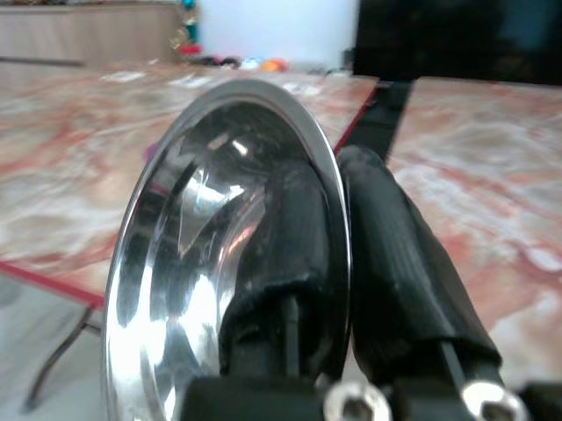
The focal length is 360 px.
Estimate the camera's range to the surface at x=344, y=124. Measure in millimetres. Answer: The depth is 600 mm.
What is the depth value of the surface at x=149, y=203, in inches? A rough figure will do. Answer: I'd estimate 7 in.
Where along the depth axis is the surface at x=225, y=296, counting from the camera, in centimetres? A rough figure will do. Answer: Estimated at 17 cm.
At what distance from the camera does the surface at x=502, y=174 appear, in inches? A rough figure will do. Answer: Roughly 16 in from the viewpoint.
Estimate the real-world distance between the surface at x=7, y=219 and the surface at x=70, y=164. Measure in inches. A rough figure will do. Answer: About 5 in.
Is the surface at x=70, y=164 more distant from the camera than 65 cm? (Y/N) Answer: N
